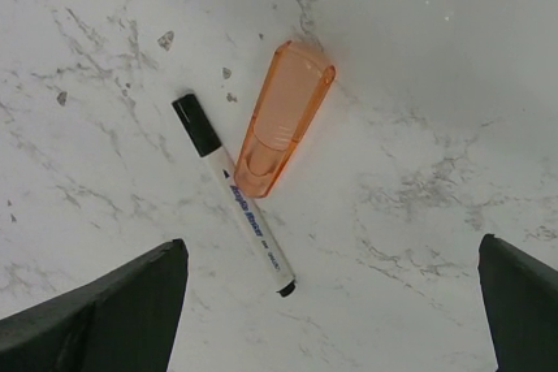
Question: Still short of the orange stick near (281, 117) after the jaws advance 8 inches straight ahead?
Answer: no

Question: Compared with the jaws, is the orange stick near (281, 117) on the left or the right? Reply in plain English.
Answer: Relative to my fingers, the orange stick near (281, 117) is on my left.

